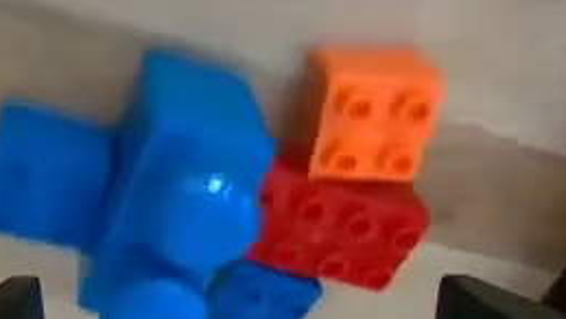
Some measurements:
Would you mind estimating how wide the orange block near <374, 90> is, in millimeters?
Around 36 millimeters.
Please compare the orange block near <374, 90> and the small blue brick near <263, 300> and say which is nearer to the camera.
The orange block.
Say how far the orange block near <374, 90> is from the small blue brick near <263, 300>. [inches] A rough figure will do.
Around 3 inches.
